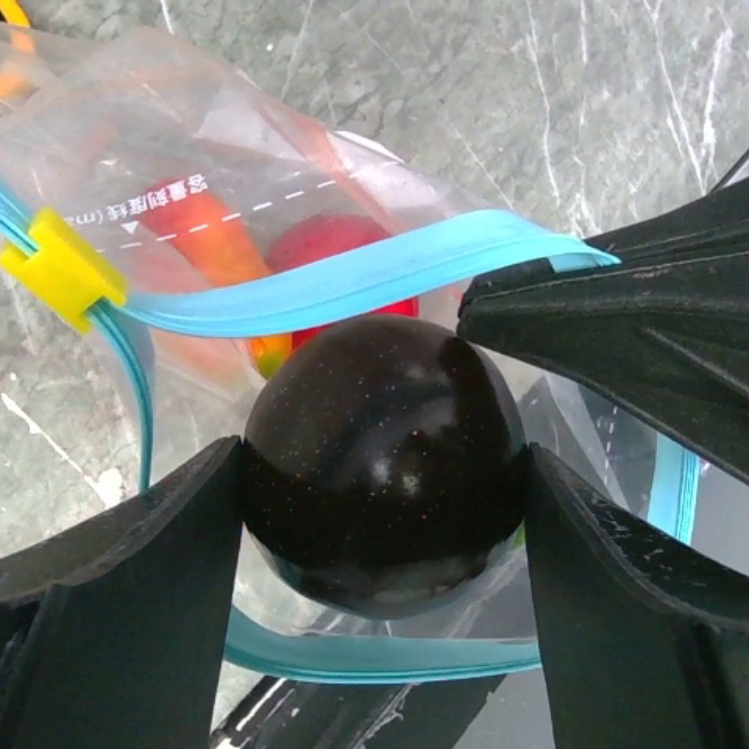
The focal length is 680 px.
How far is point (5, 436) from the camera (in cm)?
29.6
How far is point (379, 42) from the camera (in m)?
0.386
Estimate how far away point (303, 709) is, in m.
0.360
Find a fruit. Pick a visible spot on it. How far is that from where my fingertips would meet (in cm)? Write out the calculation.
Where the fingertips would meet: at (390, 458), depth ≈ 14.9 cm
Fruit: at (384, 437), depth ≈ 12.3 cm
Ahead = object depth - fingertip depth = 12.3 - 14.9 = -2.6 cm
Right of the fingertips ≈ 0.0 cm
Down from the fingertips ≈ -0.7 cm
Total distance = √(ahead² + right² + down²) = √((-2.6)² + 0.0² + (-0.7)²) = 2.7 cm
